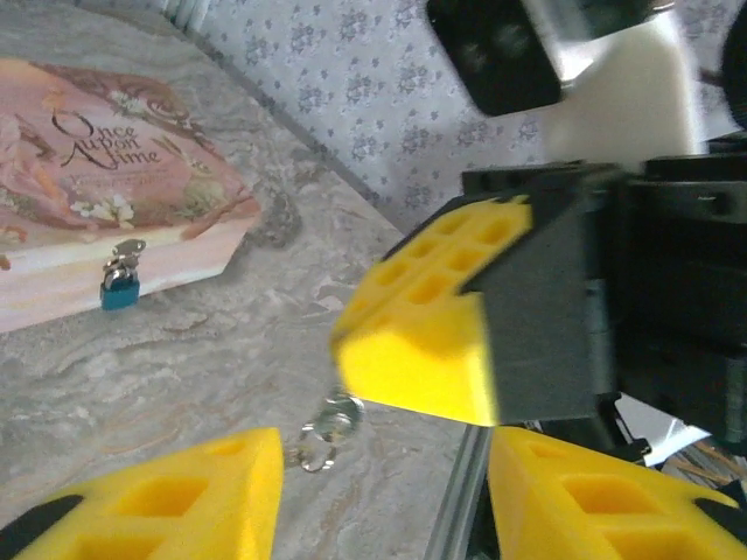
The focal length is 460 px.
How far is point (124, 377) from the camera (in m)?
0.33
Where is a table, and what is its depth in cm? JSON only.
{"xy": [210, 375], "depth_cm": 36.7}
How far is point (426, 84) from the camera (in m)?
0.66
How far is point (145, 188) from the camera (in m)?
0.34
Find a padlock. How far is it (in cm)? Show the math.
Pixel: (120, 280)
Opposite edges: (105, 272), (138, 276)
Span in the image = √((138 - 105)² + (276 - 272)²) = 33 px
Actual span ≈ 2.2 cm
Distance from the camera = focal length · actual span / span in the image = 460 · 2.2 / 33 = 30.7 cm
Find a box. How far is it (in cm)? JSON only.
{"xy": [117, 175], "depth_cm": 32.7}
